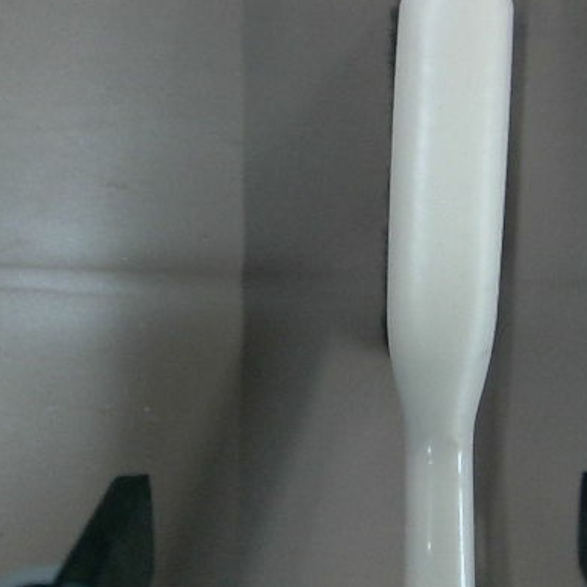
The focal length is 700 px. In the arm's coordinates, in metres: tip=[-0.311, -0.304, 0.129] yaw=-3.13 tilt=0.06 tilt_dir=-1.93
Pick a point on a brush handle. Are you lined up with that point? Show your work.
Brush handle: pixel (452, 81)
Going straight down, the gripper lands at: (341, 354)
Error right in the image ≈ 0.036 m
Error up in the image ≈ 0.104 m
Image right, in the arm's axes = (cos(yaw), sin(yaw)) = (cos(-3.13), sin(-3.13)) = (-1.000, -0.012)
Image up, in the arm's axes = (-sin(yaw), cos(yaw)) = (0.012, -1.000)
Move = error right × image right + error up × image up = 0.036 × (-1.000, -0.012) + 0.104 × (0.012, -1.000) = (-0.035, -0.104) m
Target = tip + move = (-0.311, -0.304) + (-0.035, -0.104) = (-0.346, -0.408) m
Length of the move = √((-0.035)² + (-0.104)²) = 0.110 m
Lined up (within 0.02 m)? 0.110 ≥ 0.02, so no
